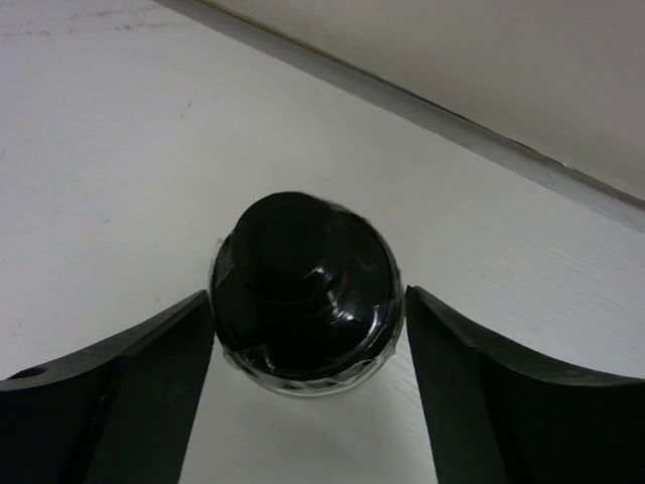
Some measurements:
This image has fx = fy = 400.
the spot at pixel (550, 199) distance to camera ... 231 mm
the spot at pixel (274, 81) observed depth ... 275 mm
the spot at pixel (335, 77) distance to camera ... 275 mm
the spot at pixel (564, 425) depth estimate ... 52 mm
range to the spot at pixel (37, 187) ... 261 mm
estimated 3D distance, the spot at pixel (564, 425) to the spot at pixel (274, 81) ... 271 mm
